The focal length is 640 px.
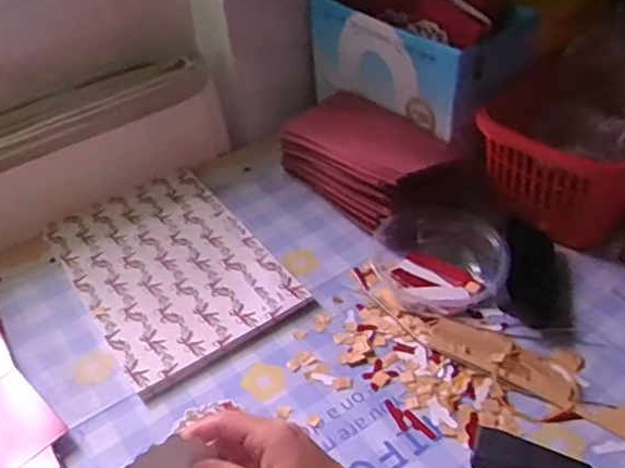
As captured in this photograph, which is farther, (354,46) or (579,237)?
(354,46)

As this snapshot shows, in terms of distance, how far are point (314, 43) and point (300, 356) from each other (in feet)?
1.29

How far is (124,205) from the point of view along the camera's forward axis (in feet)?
2.27

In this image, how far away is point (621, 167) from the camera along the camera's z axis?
548mm

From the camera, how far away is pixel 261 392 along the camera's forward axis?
0.52m

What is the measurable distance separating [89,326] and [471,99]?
16.15 inches

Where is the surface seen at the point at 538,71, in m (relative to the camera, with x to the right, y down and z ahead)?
(0.225, -0.163, 0.660)

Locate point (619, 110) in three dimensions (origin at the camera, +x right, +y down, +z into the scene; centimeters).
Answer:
(27.6, -11.2, 60.3)

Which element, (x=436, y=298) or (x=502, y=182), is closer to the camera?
(x=436, y=298)

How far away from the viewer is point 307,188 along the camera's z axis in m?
0.71

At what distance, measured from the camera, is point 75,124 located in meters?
0.65

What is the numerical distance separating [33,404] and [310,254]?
28.2 centimetres

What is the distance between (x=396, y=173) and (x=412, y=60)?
0.428 feet

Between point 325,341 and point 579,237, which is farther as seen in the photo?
point 579,237

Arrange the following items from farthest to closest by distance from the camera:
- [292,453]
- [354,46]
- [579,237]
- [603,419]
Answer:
[354,46] > [579,237] > [603,419] > [292,453]

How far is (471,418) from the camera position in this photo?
0.48 metres

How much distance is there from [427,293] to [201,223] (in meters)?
0.24

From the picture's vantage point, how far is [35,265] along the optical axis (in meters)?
0.64

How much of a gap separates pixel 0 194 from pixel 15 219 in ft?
0.11

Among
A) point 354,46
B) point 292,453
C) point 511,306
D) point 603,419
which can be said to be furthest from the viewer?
point 354,46

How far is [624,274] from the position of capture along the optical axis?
23.02 inches

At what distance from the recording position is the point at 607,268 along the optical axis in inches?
23.26

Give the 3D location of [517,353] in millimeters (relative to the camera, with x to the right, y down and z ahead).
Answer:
(160, 94, 516)
